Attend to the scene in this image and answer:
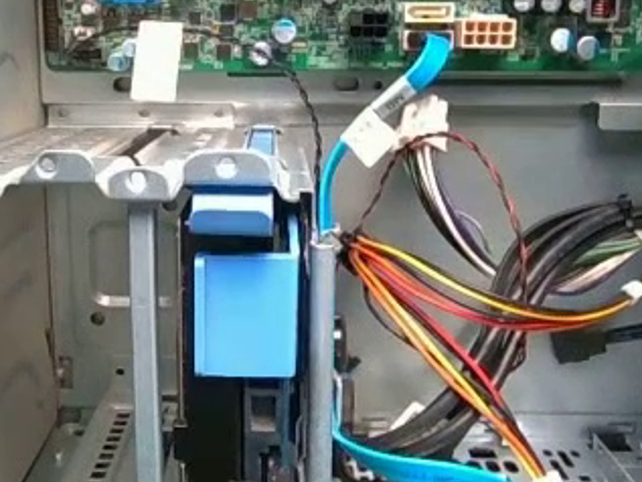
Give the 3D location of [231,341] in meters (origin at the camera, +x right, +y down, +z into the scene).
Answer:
(-0.019, 0.021, 0.167)

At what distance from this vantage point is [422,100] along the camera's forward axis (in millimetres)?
303

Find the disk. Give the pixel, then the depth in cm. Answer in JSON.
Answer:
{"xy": [246, 290], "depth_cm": 16.5}

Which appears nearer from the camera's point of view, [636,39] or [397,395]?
[636,39]

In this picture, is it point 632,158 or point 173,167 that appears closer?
point 173,167

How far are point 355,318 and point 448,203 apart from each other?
69 mm

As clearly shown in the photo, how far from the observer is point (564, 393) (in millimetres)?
347

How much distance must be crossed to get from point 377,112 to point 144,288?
0.110 m

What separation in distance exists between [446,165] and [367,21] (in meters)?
0.068

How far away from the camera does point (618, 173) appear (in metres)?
0.325

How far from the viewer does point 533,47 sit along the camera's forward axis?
0.970 feet

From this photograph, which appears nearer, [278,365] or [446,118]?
[278,365]

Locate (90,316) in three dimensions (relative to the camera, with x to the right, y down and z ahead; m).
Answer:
(-0.096, 0.032, 0.325)

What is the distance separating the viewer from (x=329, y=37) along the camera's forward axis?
0.953 ft

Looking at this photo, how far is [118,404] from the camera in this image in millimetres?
321

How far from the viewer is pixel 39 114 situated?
11.53 inches

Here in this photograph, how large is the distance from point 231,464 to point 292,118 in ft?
0.534

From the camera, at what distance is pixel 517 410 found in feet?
1.139
